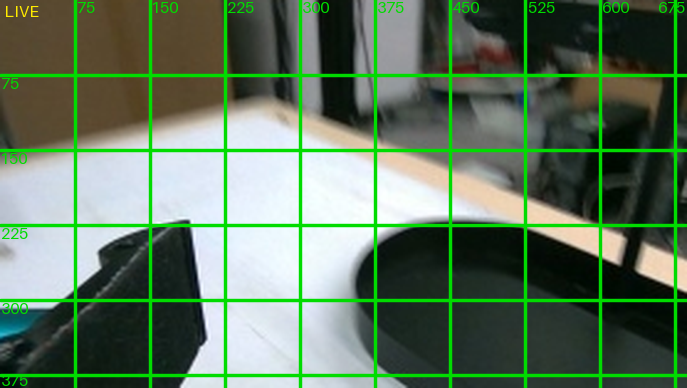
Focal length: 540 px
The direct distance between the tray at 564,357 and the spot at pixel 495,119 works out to 8.2 feet.
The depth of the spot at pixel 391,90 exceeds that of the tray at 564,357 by 7.9 feet.
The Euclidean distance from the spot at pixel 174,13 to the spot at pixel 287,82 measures 1.5 feet.
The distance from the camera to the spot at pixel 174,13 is 6.3 feet.
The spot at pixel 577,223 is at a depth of 1.6 feet.
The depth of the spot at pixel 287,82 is 6.4 feet.
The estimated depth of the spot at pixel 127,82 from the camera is 6.3 feet.
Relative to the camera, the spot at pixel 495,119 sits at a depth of 8.7 feet.
